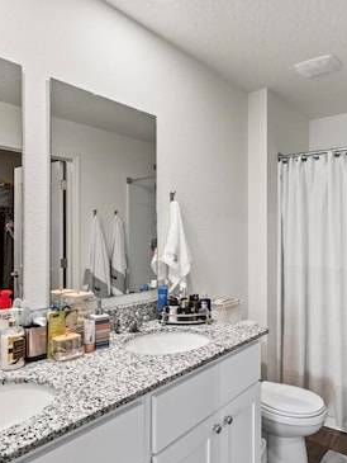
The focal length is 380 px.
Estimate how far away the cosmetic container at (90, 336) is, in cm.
143.2
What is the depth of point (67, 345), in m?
1.327
